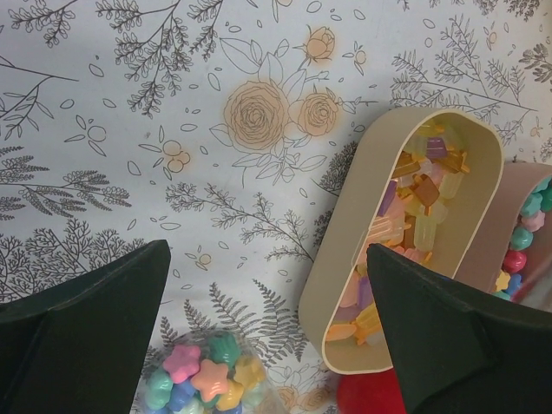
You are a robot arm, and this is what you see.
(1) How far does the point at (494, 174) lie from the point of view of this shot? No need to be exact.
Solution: Looks like 0.24 meters.
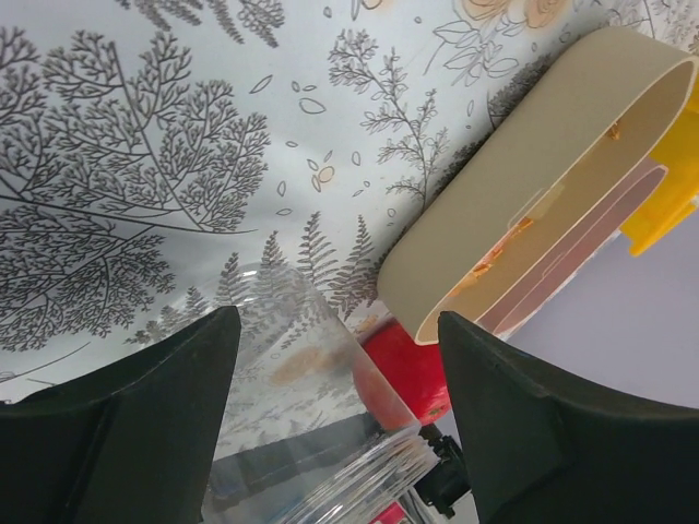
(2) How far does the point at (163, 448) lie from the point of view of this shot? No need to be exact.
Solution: Looks like 0.09 meters.
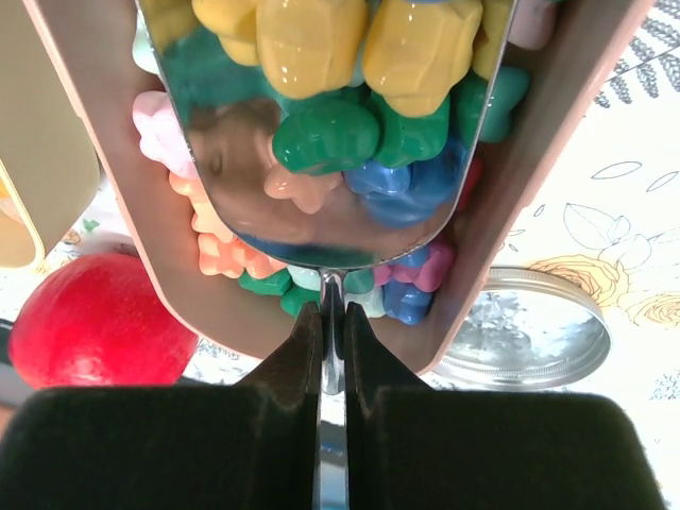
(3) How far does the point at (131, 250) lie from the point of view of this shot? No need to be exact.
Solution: Looks like 0.21 meters.
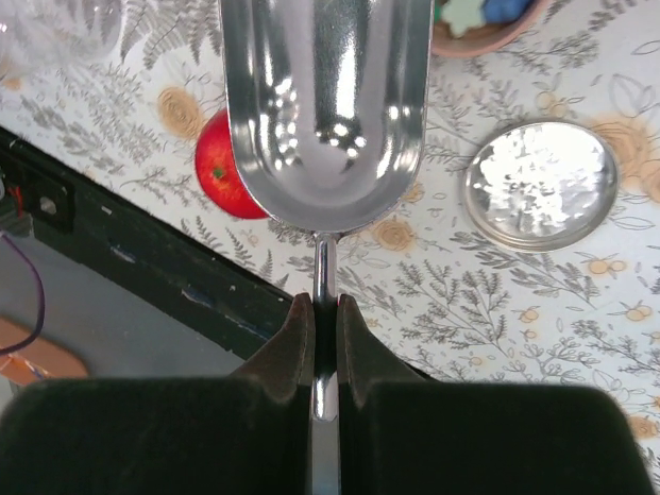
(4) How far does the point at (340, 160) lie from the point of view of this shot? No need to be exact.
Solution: Looks like 0.12 meters.
